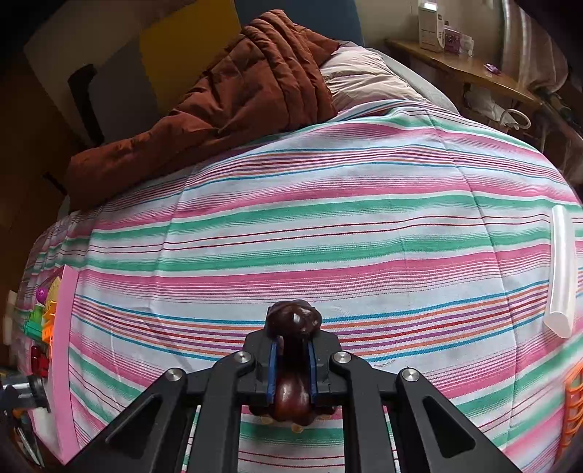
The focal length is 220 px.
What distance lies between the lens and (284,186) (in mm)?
213

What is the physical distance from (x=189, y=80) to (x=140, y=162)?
571 millimetres

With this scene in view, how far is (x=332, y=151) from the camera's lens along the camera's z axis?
0.223 meters

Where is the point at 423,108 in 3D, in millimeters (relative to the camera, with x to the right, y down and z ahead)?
(192, -209, 229)

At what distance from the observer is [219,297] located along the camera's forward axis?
0.174 meters

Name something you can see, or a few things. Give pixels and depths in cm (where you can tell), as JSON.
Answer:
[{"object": "crumpled brown duvet", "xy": [219, 102], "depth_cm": 25.1}, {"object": "pillow", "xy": [364, 80], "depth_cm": 27.6}, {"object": "striped bedspread", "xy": [328, 218], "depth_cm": 18.8}, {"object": "orange basket", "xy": [574, 408]}, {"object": "wooden shelf", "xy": [474, 73]}, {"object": "translucent white tube", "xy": [563, 273]}]

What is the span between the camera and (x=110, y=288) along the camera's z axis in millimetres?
203

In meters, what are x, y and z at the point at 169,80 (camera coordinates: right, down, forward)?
(-0.426, -0.609, 0.521)

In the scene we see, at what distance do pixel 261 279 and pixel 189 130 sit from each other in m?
0.217

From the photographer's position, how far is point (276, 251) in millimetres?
183

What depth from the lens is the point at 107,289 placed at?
203 millimetres

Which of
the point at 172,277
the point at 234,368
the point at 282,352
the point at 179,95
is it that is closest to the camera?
the point at 234,368

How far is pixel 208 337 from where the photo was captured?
6.29 inches

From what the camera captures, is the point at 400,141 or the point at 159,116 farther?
the point at 159,116

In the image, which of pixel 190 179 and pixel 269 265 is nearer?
pixel 269 265

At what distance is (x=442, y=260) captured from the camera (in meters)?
0.149

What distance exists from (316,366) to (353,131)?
0.249 m

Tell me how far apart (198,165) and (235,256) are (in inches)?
6.38
